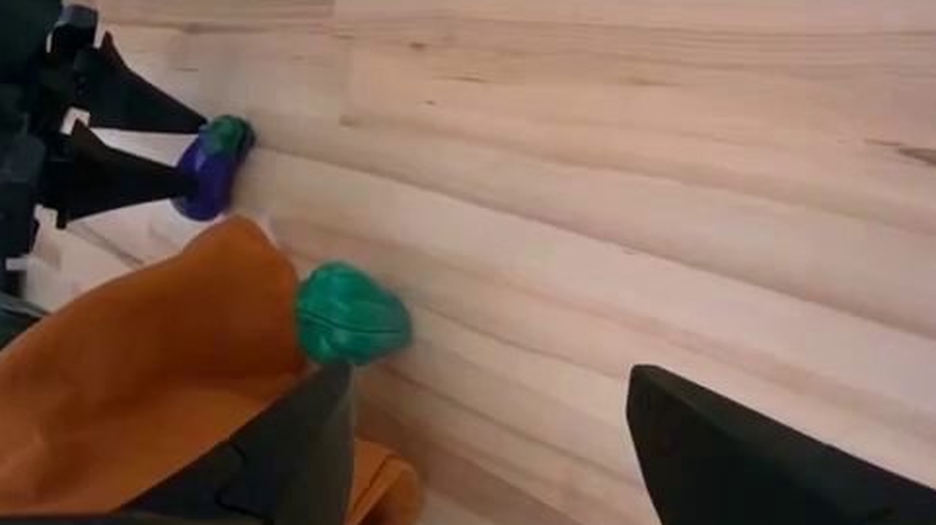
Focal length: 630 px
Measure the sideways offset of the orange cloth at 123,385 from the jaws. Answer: Best guess: 0.140 m left.
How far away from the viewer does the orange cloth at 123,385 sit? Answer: It's roughly 0.262 m from the lens.
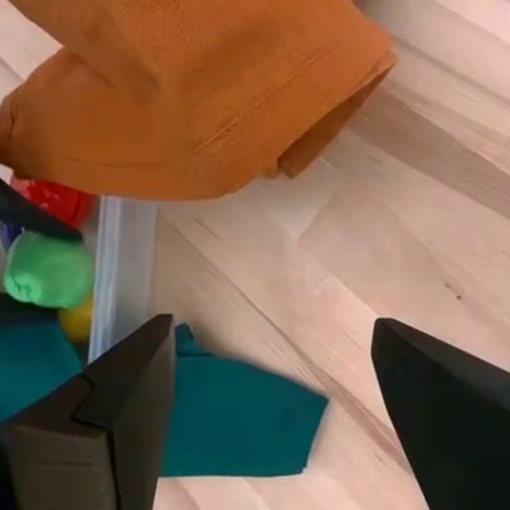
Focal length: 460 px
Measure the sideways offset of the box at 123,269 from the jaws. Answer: Best guess: 0.072 m left.
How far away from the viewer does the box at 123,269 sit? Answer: It's roughly 0.266 m from the lens.
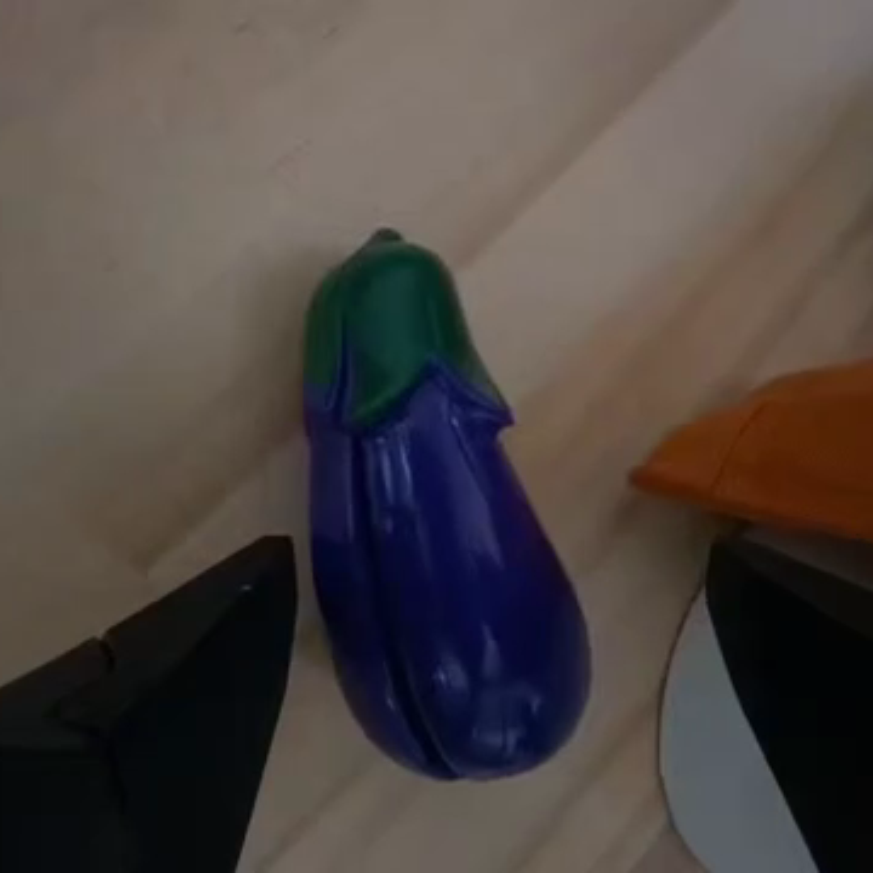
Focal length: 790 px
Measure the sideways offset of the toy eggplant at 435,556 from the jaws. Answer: Best guess: 0.010 m left.
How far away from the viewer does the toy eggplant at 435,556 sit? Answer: It's roughly 0.093 m from the lens.
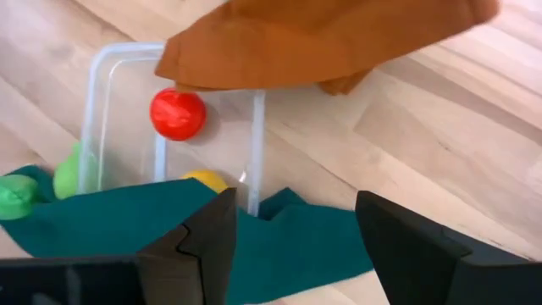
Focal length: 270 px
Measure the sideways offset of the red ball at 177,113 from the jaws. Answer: Best guess: 0.103 m left.
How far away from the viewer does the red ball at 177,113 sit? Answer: It's roughly 0.269 m from the lens.
